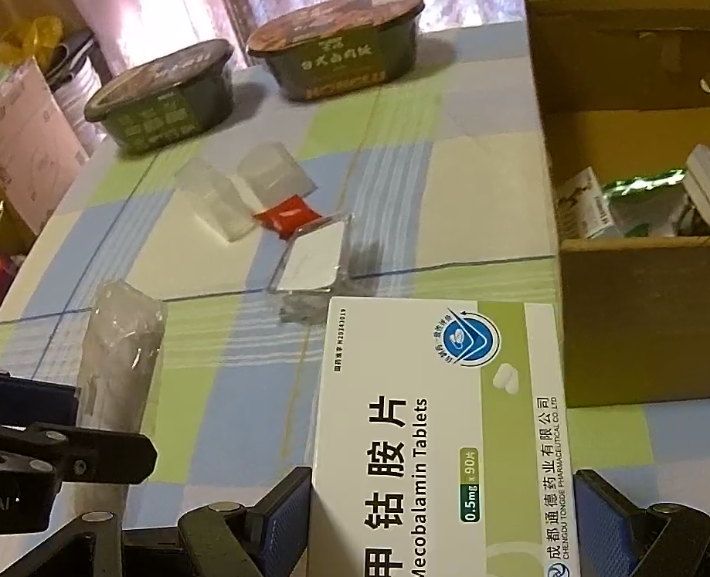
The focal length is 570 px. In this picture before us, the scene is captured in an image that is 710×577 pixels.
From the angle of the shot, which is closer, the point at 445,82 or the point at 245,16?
the point at 445,82

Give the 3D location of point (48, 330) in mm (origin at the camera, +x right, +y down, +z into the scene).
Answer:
(-314, 34, 532)

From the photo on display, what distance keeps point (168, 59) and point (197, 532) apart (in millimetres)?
736

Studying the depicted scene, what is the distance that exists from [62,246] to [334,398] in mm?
611

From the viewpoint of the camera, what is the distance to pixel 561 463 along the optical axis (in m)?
0.126

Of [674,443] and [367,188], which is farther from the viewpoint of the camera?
[367,188]

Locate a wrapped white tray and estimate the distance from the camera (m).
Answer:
(312, 260), 0.427 m

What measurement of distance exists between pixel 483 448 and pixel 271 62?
59.5 cm

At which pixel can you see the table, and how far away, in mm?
[447, 179], 496 mm

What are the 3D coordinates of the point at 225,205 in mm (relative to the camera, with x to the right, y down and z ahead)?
(-124, -80, 545)

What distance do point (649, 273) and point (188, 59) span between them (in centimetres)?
62.3

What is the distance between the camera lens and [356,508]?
125mm

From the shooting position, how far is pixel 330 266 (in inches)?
16.29

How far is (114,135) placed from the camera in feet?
2.252

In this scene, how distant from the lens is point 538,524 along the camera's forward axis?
11.8 cm

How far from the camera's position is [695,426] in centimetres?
27.9

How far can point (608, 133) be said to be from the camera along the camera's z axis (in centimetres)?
48.8

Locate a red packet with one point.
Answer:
(289, 214)

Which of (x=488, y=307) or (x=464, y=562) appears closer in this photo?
(x=464, y=562)

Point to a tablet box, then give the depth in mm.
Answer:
[439,457], 130 mm

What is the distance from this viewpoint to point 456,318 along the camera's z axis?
0.496ft
